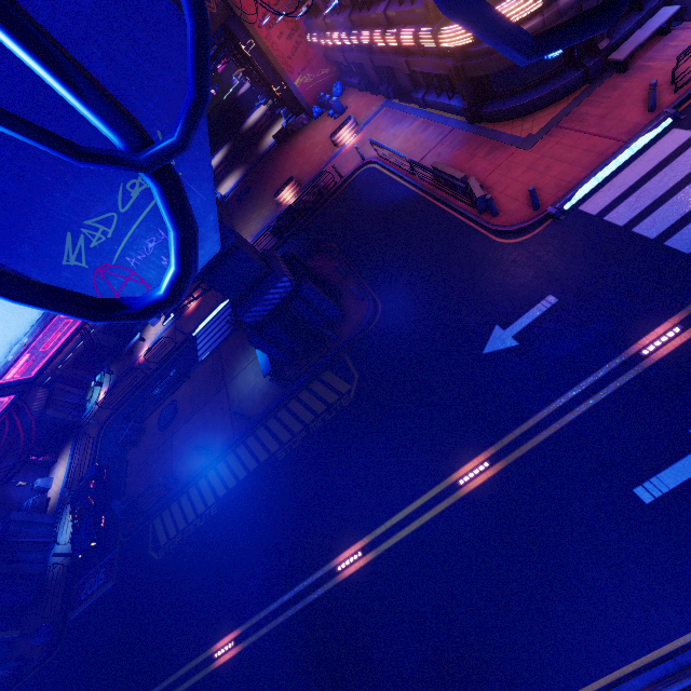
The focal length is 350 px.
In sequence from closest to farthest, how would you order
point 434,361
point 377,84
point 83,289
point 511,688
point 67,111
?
point 67,111
point 511,688
point 83,289
point 434,361
point 377,84

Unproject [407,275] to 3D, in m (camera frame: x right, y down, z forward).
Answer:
(2.89, -3.24, 16.08)

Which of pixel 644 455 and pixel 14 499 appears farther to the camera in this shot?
pixel 14 499

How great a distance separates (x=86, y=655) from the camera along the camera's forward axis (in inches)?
671

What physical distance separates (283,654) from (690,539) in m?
11.9

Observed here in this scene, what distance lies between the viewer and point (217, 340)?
946 inches

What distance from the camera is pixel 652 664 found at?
6988 millimetres

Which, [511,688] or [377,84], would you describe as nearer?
[511,688]

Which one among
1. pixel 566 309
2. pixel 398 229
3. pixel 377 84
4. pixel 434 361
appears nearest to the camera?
pixel 566 309

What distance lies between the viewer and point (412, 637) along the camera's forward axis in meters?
9.55

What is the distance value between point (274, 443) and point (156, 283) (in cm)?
896

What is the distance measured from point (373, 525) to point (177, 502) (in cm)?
1216

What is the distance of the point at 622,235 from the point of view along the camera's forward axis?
11.2 metres

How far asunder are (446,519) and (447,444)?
226 cm

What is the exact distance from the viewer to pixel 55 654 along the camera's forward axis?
1856 centimetres

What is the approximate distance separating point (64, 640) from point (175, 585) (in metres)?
9.47

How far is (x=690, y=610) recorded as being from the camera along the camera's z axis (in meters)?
7.02

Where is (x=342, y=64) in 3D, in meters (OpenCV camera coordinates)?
(-0.22, -23.39, 28.73)

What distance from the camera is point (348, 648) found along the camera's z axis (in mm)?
10383

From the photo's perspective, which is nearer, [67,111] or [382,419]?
[67,111]

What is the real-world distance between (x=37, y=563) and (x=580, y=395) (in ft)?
108

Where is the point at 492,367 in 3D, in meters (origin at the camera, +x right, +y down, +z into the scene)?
(5.00, 0.75, 11.72)

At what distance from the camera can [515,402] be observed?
1079 cm
